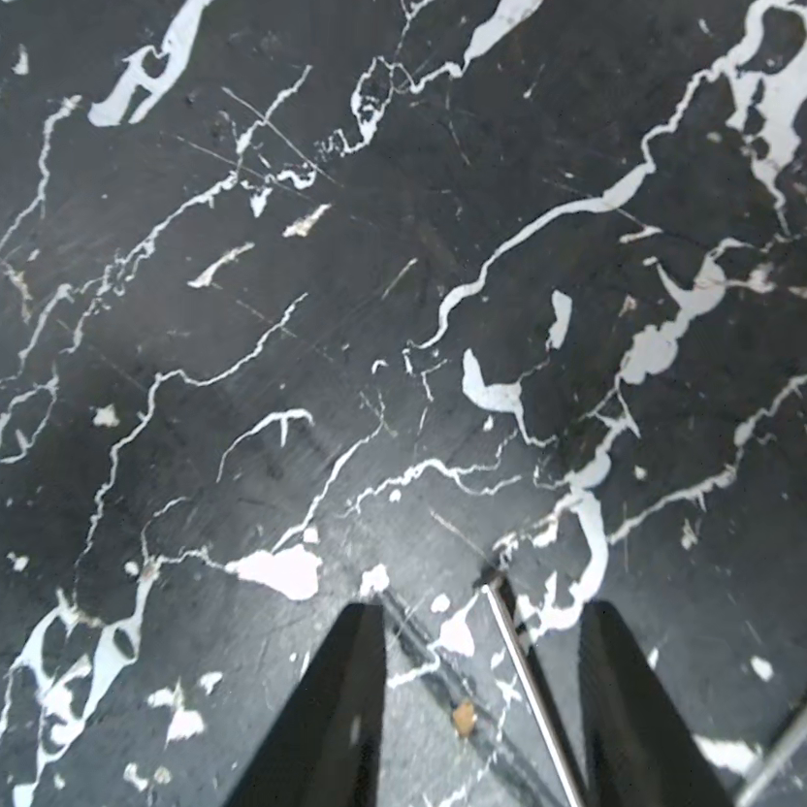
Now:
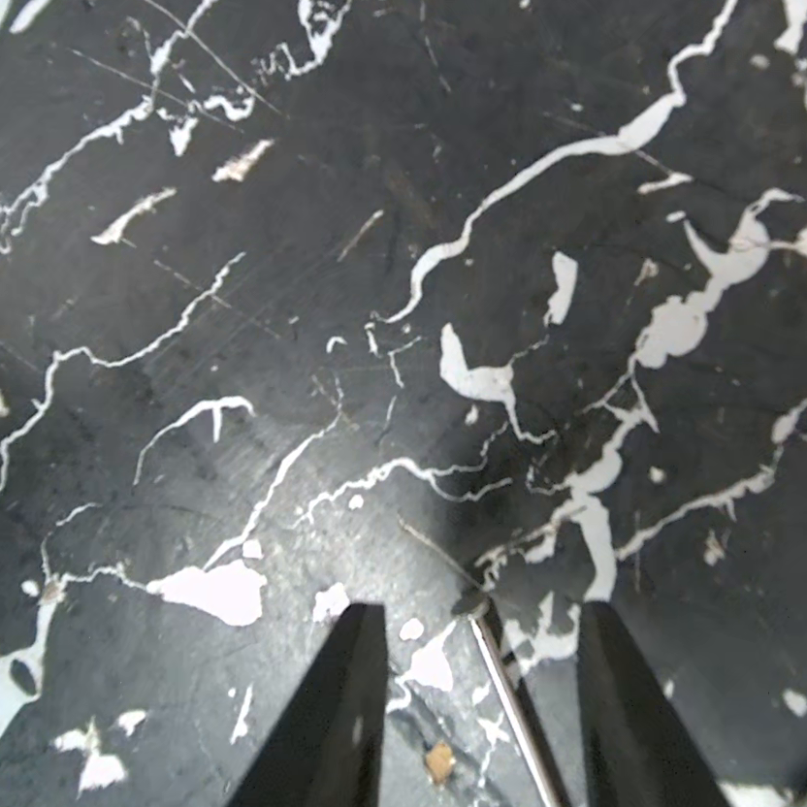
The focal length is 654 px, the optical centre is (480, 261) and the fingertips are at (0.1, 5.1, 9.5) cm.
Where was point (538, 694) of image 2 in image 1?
[545, 659]
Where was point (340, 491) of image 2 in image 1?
[382, 486]
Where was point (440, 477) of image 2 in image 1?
[463, 475]
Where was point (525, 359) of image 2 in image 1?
[530, 377]
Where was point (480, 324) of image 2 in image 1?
[494, 349]
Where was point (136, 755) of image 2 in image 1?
[213, 710]
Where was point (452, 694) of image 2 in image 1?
[474, 658]
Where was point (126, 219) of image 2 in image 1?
[215, 267]
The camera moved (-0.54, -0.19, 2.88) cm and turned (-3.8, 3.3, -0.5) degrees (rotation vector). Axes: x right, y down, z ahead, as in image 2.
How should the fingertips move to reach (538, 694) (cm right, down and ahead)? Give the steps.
In image 1: (545, 659)
Lens distortion: small
Corrected for the turn = (545, 659) rotated by (3.8, -3.3, 0.5) degrees = (502, 601)
Shift in y = 601 - 694 = -93 px
Pixels from centre = 601 - 261 = 340 px
Depth = (focal length * move down - pixels from centre * move ahead) / shift = (654 * (-0.19) - 340 * 2.88) / (-93) = (-124.26 - 979.2) / (-93) = -1103.46 / (-93) = 11.9 cm
Right of the camera ≈ 1.0 cm
Down from the camera ≈ 7.4 cm
Offset = (right, down, depth) - fingertips = (1.0, 7.4, 11.9) - (0.1, 5.1, 9.5) = (0.9, 2.3, 2.4) cm
Is that point where the fingertips would close? no
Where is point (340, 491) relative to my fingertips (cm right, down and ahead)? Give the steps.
In image 1: (382, 486)
Lens distortion: small
Corrected for the turn = (382, 486) rotated by (3.8, -3.3, 0.5) degrees = (344, 440)
Shift in y = 440 - 491 = -51 px
Pixels from centre = 440 - 261 = 179 px
Depth = (focal length * move down - pixels from centre * move ahead) / shift = (654 * (-0.19) - 179 * 2.88) / (-51) = (-124.26 - 515.52) / (-51) = -639.78 / (-51) = 12.5 cm
Right of the camera ≈ -2.7 cm
Down from the camera ≈ 4.1 cm
Offset = (right, down, depth) - fingertips = (-2.7, 4.1, 12.5) - (0.1, 5.1, 9.5) = (-2.8, -1.0, 3.0) cm
Is that point where the fingertips would close? no
